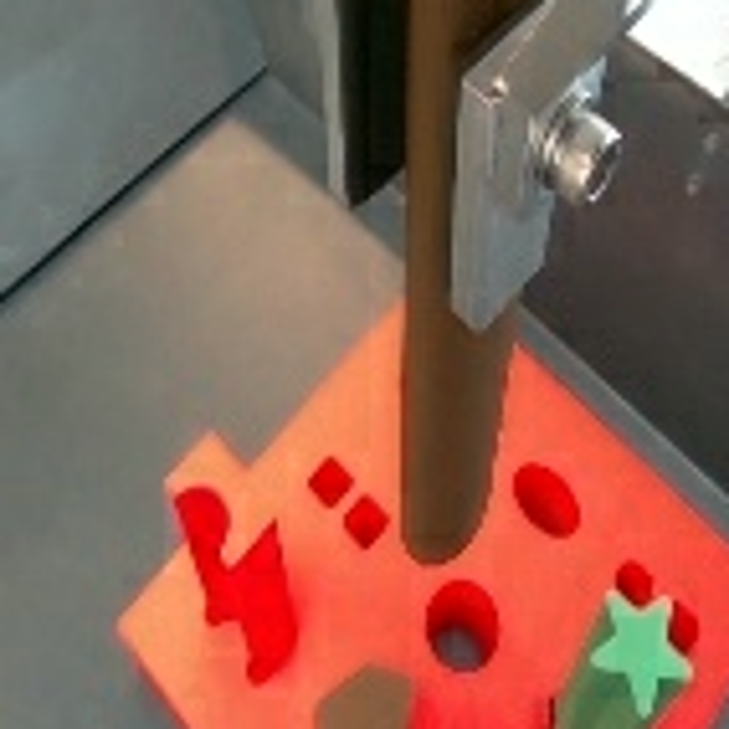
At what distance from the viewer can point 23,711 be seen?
417 millimetres

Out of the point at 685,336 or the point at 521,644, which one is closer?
the point at 521,644

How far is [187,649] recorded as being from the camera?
37.9 centimetres

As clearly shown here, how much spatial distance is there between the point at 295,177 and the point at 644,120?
0.814 feet

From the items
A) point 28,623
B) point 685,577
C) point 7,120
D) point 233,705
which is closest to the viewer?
point 233,705

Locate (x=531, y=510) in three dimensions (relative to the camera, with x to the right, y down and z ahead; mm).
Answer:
(93, 61, 443)

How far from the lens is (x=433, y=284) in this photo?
0.169 meters

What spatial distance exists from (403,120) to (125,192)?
0.451 metres

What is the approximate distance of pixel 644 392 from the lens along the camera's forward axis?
48.3 cm

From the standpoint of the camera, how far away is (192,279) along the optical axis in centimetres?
53.4

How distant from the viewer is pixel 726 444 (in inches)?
17.94

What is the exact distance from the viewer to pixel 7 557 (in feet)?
1.487

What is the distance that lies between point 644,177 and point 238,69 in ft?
1.025

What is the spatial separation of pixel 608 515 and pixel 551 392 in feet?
0.198

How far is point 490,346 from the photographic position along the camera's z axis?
0.590 feet

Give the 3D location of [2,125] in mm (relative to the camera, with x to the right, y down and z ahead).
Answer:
(-234, -116, 526)

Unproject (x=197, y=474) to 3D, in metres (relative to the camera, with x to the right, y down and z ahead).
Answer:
(-0.063, 0.031, 0.305)

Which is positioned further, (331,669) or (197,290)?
(197,290)

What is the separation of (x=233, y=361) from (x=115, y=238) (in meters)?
0.115

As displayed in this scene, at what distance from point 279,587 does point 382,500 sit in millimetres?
93

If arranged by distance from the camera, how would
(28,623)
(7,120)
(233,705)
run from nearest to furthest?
1. (233,705)
2. (28,623)
3. (7,120)

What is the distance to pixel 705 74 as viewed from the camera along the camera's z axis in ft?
1.541
